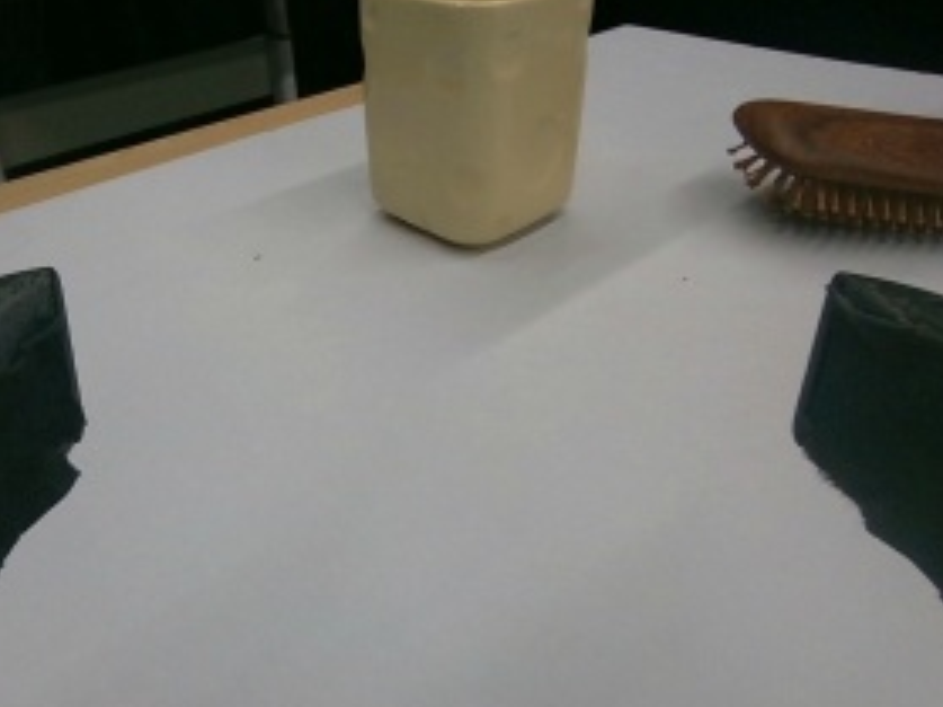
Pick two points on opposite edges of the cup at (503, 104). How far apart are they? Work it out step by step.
True span ≈ 9.6 cm
Opposite edges: (366, 104), (579, 104)
Span in the image = 579 - 366 = 213 px
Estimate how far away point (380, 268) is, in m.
0.34
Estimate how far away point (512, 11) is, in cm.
28.2
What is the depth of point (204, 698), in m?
0.17
